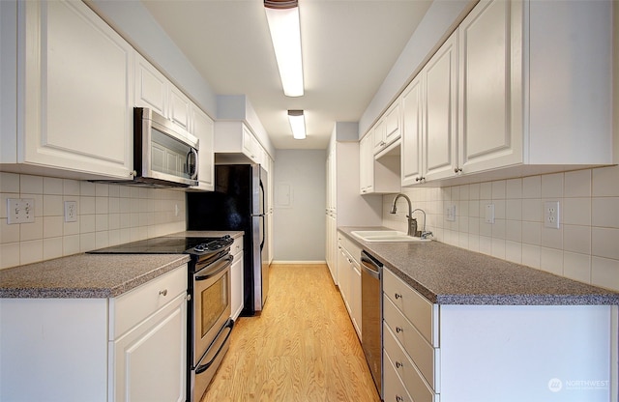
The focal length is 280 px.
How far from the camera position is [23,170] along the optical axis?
1.22 m

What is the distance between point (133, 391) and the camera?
113 cm

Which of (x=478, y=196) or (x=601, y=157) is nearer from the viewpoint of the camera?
(x=601, y=157)

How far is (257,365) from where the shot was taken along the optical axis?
210cm

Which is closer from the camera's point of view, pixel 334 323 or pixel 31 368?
pixel 31 368

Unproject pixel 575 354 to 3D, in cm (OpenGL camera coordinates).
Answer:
(90, -52, -95)

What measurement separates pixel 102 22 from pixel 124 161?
2.23ft

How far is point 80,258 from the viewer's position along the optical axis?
1474 mm

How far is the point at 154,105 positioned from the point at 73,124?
682 millimetres

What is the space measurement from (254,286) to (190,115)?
1.81m

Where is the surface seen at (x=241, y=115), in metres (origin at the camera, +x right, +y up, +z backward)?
(-0.72, 0.91, -2.98)

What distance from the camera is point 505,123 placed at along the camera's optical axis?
107cm

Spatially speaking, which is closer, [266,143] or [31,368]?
[31,368]

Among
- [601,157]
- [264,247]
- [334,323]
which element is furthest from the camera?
[264,247]

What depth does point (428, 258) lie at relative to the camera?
153 centimetres

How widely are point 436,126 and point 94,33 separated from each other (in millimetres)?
1813

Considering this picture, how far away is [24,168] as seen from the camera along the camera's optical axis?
116 centimetres

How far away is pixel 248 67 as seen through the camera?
7.77 feet

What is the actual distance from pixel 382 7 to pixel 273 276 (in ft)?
12.8

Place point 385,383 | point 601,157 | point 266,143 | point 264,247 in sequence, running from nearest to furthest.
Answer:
point 601,157
point 385,383
point 264,247
point 266,143

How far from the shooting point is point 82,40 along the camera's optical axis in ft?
4.13

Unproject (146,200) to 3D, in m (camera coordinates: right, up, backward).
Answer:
(-1.32, 0.00, -2.28)

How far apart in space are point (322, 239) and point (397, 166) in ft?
9.50
